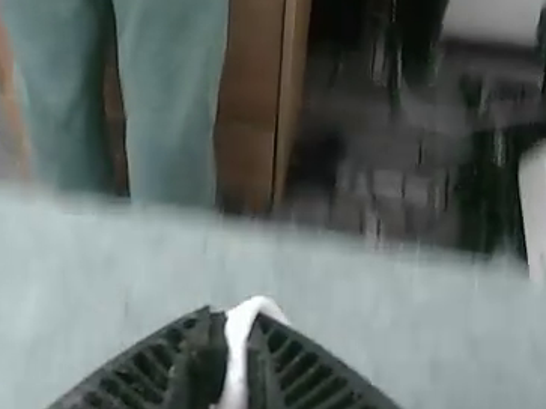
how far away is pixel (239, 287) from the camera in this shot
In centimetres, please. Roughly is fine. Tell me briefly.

Pixel (239, 287) sits 34 centimetres from the camera.

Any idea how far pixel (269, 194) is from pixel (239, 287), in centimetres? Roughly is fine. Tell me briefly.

The direct distance between pixel (269, 194) and pixel (239, 287) works out to 97 centimetres.

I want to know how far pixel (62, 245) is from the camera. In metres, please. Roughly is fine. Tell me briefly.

The depth of pixel (62, 245) is 0.35 metres.

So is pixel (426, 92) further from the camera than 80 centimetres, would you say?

yep

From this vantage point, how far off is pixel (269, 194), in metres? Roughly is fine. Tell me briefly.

Pixel (269, 194) is at a depth of 1.31 metres.

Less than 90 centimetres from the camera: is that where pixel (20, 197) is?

yep

